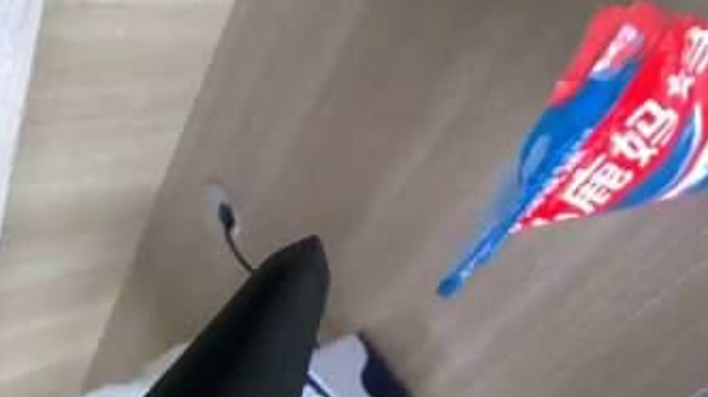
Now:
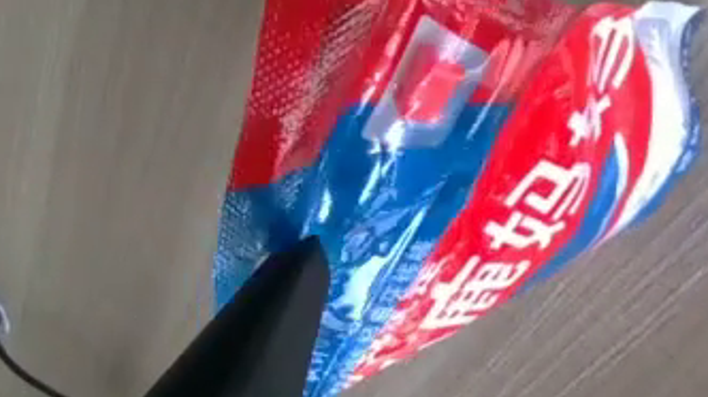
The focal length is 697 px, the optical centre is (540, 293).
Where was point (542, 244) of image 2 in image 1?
[642, 162]
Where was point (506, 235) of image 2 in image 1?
[623, 145]
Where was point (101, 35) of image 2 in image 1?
[371, 27]
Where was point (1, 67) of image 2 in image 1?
[296, 42]
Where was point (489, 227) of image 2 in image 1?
[615, 135]
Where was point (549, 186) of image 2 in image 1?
[652, 118]
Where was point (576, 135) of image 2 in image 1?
[672, 89]
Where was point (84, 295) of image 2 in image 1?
[303, 210]
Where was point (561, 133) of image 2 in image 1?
[663, 84]
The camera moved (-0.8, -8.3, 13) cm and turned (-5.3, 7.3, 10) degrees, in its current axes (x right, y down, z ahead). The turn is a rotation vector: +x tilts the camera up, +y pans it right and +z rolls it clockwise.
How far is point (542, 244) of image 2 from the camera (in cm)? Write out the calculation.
In image 1: (642, 162)
Lens distortion: small
With the camera's turn undone = (642, 162) rotated by (5.3, -7.3, -10) degrees = (524, 87)
Parallax in y = 87 - 244 = -157 px
Pixels from centre = 87 - 293 = -206 px
Depth = (focal length * move down - pixels from centre * move ahead) / parallax = (697 * (-8.3) - (-206) * 13) / (-157) = (-5785.1 - (-2678)) / (-157) = -3107.1 / (-157) = 19.8 cm
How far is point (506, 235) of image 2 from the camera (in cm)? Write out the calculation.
In image 1: (623, 145)
Lens distortion: small
With the camera's turn undone = (623, 145) rotated by (5.3, -7.3, -10) degrees = (502, 72)
Parallax in y = 72 - 235 = -163 px
Pixels from centre = 72 - 293 = -221 px
Depth = (focal length * move down - pixels from centre * move ahead) / parallax = (697 * (-8.3) - (-221) * 13) / (-163) = (-5785.1 - (-2873)) / (-163) = -2912.1 / (-163) = 17.9 cm
